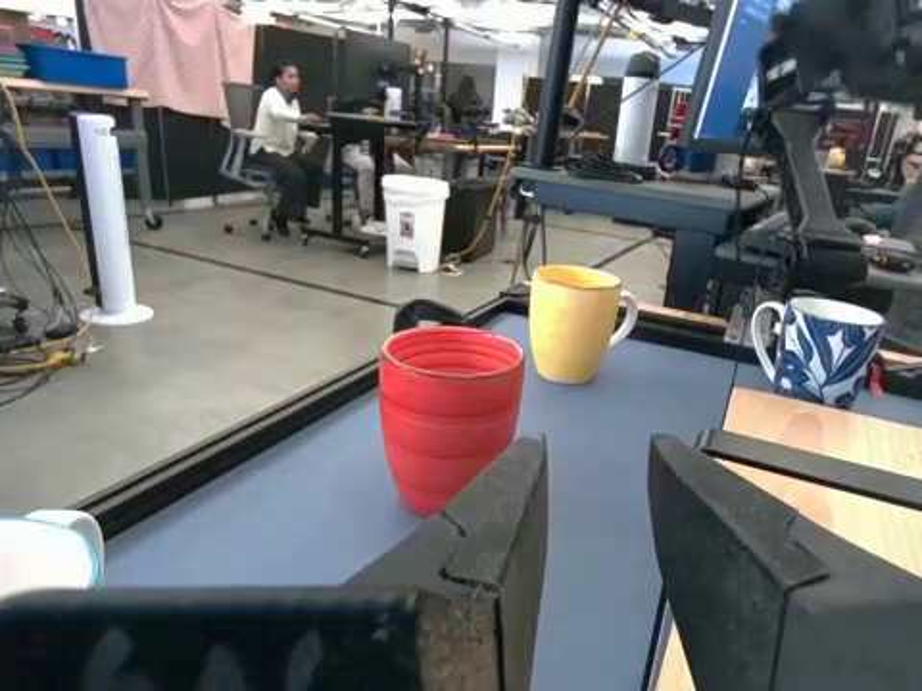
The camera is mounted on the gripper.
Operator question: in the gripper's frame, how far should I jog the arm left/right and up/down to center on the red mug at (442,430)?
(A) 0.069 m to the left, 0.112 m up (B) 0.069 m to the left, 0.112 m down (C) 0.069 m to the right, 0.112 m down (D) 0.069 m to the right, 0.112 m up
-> (B) 0.069 m to the left, 0.112 m down
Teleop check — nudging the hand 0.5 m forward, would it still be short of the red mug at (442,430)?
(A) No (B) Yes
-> (A) No
